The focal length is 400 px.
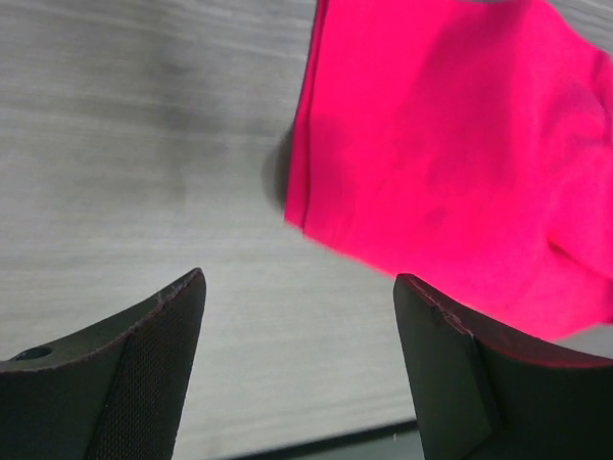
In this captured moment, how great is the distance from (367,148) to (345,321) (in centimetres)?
11.3

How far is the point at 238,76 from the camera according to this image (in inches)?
6.42

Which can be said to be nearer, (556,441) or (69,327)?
(556,441)

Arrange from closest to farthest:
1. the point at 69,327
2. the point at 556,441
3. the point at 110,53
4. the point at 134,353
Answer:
1. the point at 556,441
2. the point at 134,353
3. the point at 110,53
4. the point at 69,327

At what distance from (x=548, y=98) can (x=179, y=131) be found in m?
0.181

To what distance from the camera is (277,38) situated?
16.2cm

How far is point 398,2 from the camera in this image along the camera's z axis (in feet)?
0.561

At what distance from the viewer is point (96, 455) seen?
73 mm

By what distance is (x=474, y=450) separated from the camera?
0.267 ft

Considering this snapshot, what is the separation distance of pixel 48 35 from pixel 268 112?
0.270 ft

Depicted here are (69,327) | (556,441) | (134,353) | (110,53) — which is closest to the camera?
(556,441)

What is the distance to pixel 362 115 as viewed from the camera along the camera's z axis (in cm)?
18.8

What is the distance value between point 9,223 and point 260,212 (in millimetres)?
102

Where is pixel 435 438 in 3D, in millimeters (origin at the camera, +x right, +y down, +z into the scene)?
(34, 55, 105)

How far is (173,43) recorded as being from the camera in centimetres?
15.0

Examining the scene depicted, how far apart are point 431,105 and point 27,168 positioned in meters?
0.177

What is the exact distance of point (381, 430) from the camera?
0.332m

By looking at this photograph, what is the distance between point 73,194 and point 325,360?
0.586 feet

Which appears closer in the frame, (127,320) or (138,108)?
(127,320)

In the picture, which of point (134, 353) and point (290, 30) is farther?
point (290, 30)

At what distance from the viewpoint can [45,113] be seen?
0.479 ft

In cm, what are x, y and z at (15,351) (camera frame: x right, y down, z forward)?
(-13.5, 5.6, 18.5)

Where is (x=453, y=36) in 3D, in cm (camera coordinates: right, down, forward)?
(6.8, -9.0, 18.5)
